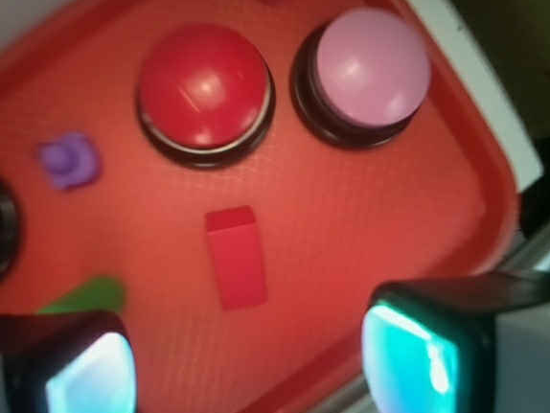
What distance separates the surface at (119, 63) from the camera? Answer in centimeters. 20.2 centimeters
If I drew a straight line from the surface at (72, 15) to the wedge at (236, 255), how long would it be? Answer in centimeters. 18.6 centimeters
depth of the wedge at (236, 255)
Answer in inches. 7.5 inches
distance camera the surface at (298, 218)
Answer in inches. 8.5 inches
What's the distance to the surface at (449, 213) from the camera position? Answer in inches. 9.0 inches
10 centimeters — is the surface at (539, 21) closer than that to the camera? no
